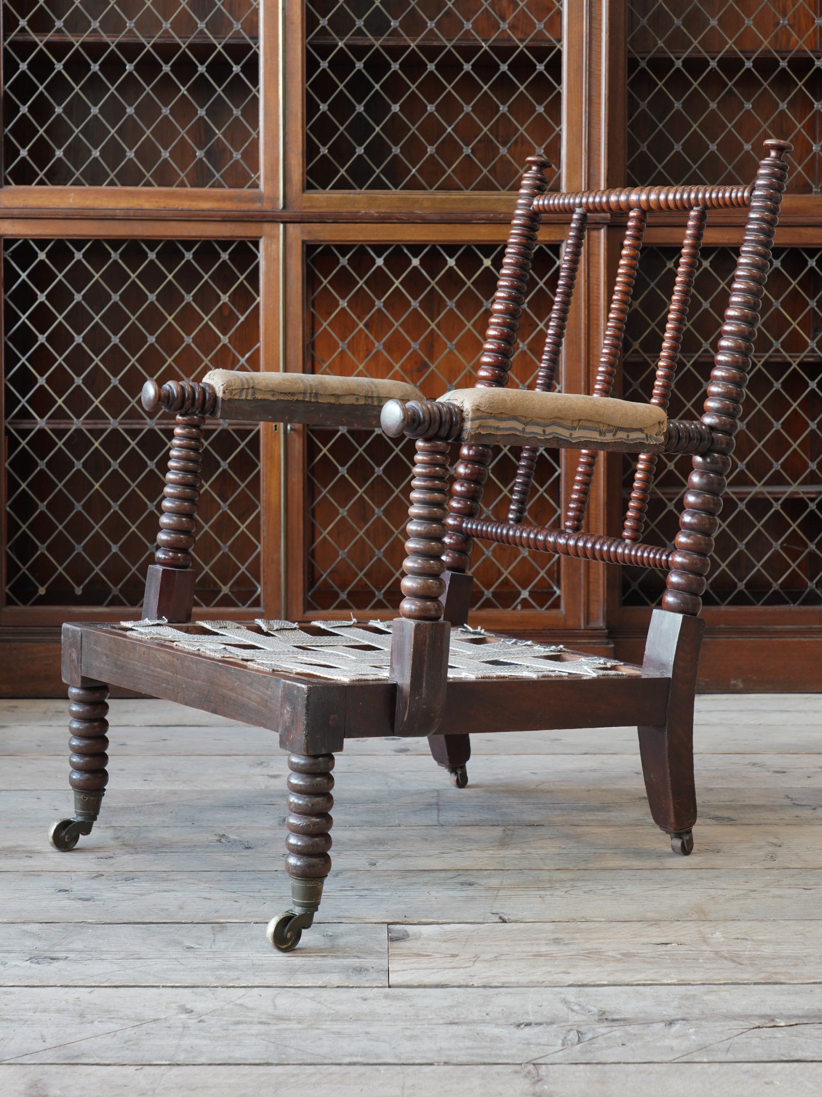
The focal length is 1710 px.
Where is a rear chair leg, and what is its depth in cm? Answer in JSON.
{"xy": [676, 728], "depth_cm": 210.6}
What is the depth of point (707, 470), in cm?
210.9
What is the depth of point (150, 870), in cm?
208.2
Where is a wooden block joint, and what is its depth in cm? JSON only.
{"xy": [419, 674], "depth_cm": 185.5}
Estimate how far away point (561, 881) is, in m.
2.062
